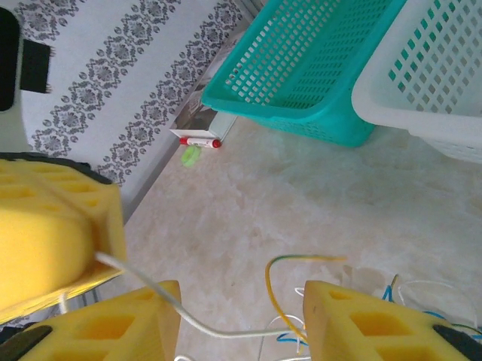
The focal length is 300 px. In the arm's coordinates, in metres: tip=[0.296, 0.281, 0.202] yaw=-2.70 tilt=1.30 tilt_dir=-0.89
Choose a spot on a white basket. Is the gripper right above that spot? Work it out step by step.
White basket: at (419, 86)
Going straight down, the gripper lands: below the image
Offset right in the image ~ 0.095 m
Offset up in the image ~ 0.187 m
Image right, in the arm's axes = (cos(yaw), sin(yaw)) = (cos(-2.70), sin(-2.70)) = (-0.904, -0.427)
Image up, in the arm's axes = (-sin(yaw), cos(yaw)) = (0.427, -0.904)
Move = offset right * image right + offset up * image up = 0.095 * (-0.904, -0.427) + 0.187 * (0.427, -0.904) = (-0.006, -0.210) m
Target = tip + move = (0.296, 0.281) + (-0.006, -0.210) = (0.290, 0.071) m
Distance to move = sqrt((-0.006)**2 + (-0.210)**2) = 0.210 m
Lined up (within 0.02 m)? 0.210 >= 0.02, so no
